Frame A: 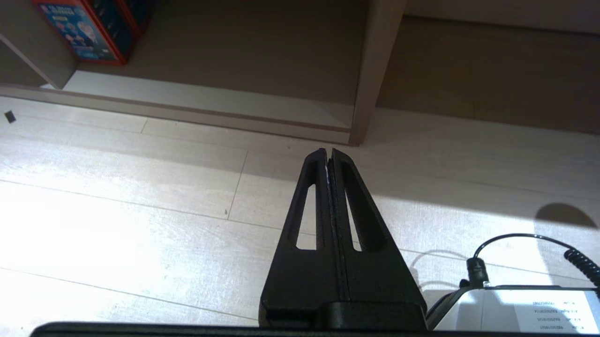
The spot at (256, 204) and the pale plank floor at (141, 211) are 28.2 centimeters apart.
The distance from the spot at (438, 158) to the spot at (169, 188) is 69.1 centimeters.
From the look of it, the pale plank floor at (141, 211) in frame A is 74.2 centimeters from the camera.
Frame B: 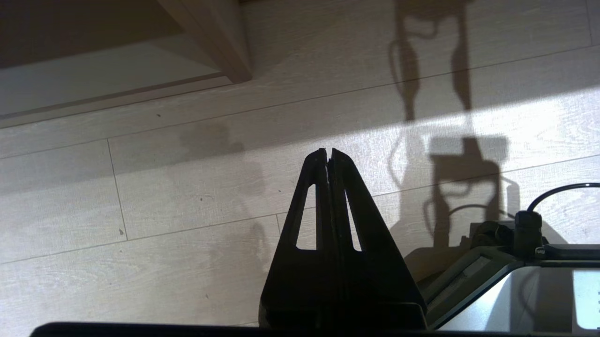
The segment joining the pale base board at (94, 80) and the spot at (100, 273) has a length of 36.0 centimeters.
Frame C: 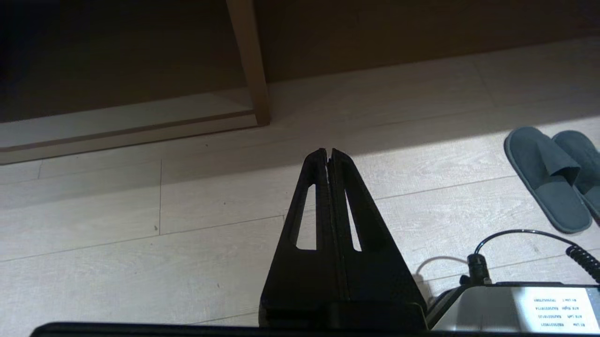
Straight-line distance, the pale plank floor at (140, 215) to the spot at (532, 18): 126.7 centimeters.
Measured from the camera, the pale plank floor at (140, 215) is 72.2 centimeters away.
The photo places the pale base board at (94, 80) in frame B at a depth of 48.9 centimeters.
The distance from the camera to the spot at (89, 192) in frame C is 74.6 centimeters.
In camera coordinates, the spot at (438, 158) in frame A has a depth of 78.9 centimeters.
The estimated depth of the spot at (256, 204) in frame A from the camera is 74.6 centimeters.
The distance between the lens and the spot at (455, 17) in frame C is 95.8 centimeters.
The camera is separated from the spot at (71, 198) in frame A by 75.8 centimeters.
